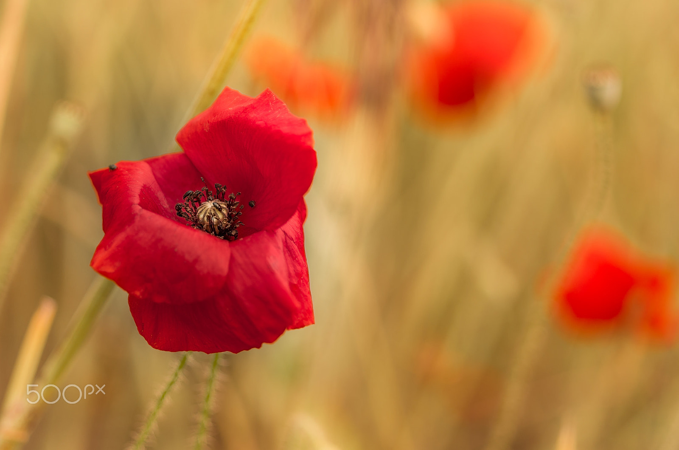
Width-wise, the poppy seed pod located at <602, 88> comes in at 12 mm.
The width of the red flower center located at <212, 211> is 17 mm.
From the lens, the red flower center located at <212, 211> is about 195 mm away.
